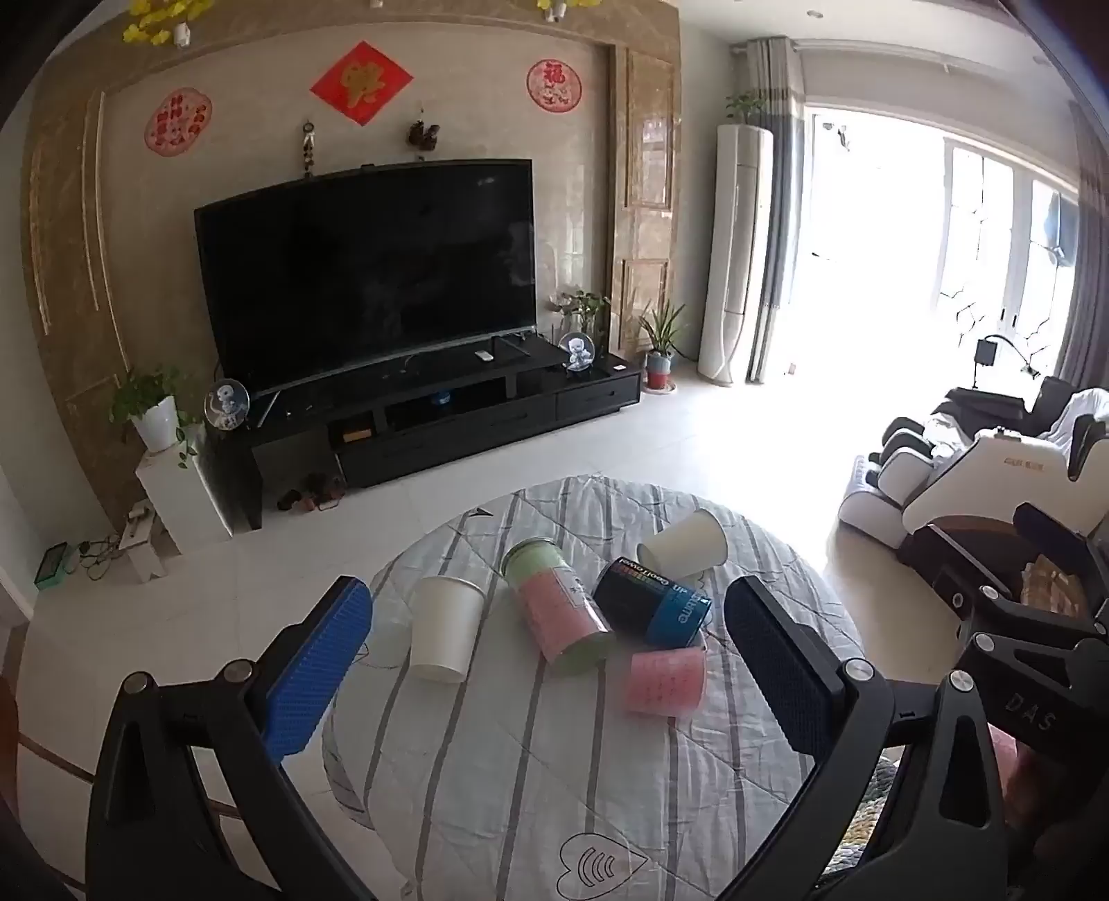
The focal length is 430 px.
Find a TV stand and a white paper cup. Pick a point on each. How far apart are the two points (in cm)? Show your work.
TV stand: pixel (421, 411), depth ≈ 179.5 cm
White paper cup: pixel (691, 545), depth ≈ 44.5 cm
Gap across the image ≈ 75.3 cm
Depth gap = 179.5 - 44.5 = 135.0 cm
Total distance = √(gap across the image² + depth gap²) = √(75.3² + 135.0²) = 154.6 cm
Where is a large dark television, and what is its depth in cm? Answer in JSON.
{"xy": [371, 264], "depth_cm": 147.8}
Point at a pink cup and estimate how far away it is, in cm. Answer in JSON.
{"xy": [664, 680], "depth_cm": 31.1}
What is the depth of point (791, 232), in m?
2.133
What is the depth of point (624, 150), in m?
1.810
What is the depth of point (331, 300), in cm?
146.8
